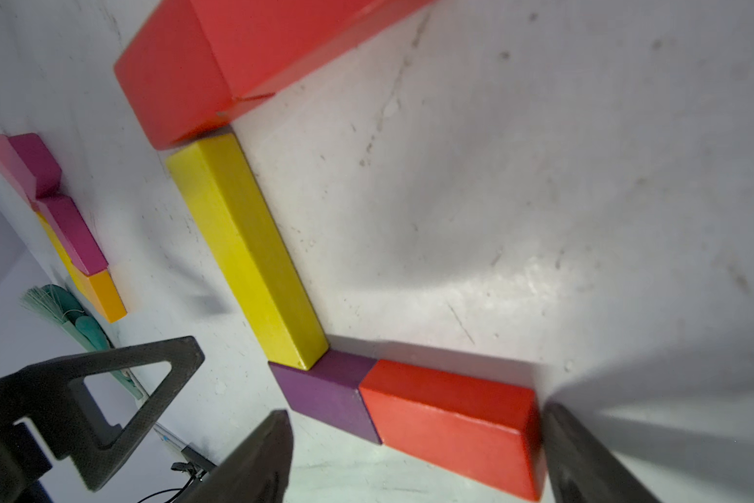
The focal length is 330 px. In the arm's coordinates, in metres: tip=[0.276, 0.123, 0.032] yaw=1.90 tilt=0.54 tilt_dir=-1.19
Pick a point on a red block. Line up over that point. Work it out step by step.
Red block: pixel (461, 421)
Where the gripper would land: (434, 396)
Error right in the picture ≈ 0.010 m
Error up in the picture ≈ 0.000 m
Picture right, in the arm's axes = (cos(yaw), sin(yaw)) = (cos(1.90), sin(1.90)) = (-0.323, 0.946)
Picture up, in the arm's axes = (-sin(yaw), cos(yaw)) = (-0.946, -0.323)
Move = error right × picture right + error up × picture up = 0.010 × (-0.323, 0.946) + 0.000 × (-0.946, -0.323) = (-0.003, 0.009) m
New position = tip + move = (0.276, 0.123) + (-0.003, 0.009) = (0.273, 0.132) m
Distance to move = √((-0.003)² + 0.009²) = 0.009 m
Lined up already (within 0.02 m)? 0.009 < 0.02, so yes
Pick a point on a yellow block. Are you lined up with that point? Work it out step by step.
Yellow block: pixel (211, 174)
Where the gripper would land: (434, 396)
Error right in the picture ≈ -0.083 m
Error up in the picture ≈ 0.056 m
Picture right, in the arm's axes = (cos(yaw), sin(yaw)) = (cos(1.90), sin(1.90)) = (-0.323, 0.946)
Picture up, in the arm's axes = (-sin(yaw), cos(yaw)) = (-0.946, -0.323)
Move = error right × picture right + error up × picture up = -0.083 × (-0.323, 0.946) + 0.056 × (-0.946, -0.323) = (-0.026, -0.097) m
New position = tip + move = (0.276, 0.123) + (-0.026, -0.097) = (0.250, 0.026) m
Distance to move = √((-0.026)² + (-0.097)²) = 0.100 m
Lined up (within 0.02 m)? 0.100 ≥ 0.02, so no
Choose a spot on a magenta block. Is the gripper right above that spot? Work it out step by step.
Magenta block: pixel (321, 390)
Where the gripper would land: (434, 396)
Error right in the picture ≈ -0.049 m
Error up in the picture ≈ -0.026 m
Picture right, in the arm's axes = (cos(yaw), sin(yaw)) = (cos(1.90), sin(1.90)) = (-0.323, 0.946)
Picture up, in the arm's axes = (-sin(yaw), cos(yaw)) = (-0.946, -0.323)
Move = error right × picture right + error up × picture up = -0.049 × (-0.323, 0.946) + (-0.026) × (-0.946, -0.323) = (0.040, -0.038) m
New position = tip + move = (0.276, 0.123) + (0.040, -0.038) = (0.316, 0.085) m
Distance to move = √(0.040² + (-0.038)²) = 0.055 m
Lined up (within 0.02 m)? 0.055 ≥ 0.02, so no
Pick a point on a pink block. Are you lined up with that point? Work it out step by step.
Pink block: pixel (59, 210)
Where the gripper would land: (434, 396)
Error right in the picture ≈ -0.332 m
Error up in the picture ≈ -0.013 m (measured in the arm's xy plane; from this camera angle, the point appears above the landing spot)
Picture right, in the arm's axes = (cos(yaw), sin(yaw)) = (cos(1.90), sin(1.90)) = (-0.323, 0.946)
Picture up, in the arm's axes = (-sin(yaw), cos(yaw)) = (-0.946, -0.323)
Move = error right × picture right + error up × picture up = -0.332 × (-0.323, 0.946) + (-0.013) × (-0.946, -0.323) = (0.120, -0.310) m
New position = tip + move = (0.276, 0.123) + (0.120, -0.310) = (0.396, -0.187) m
Distance to move = √(0.120² + (-0.310)²) = 0.332 m
Lined up (within 0.02 m)? 0.332 ≥ 0.02, so no
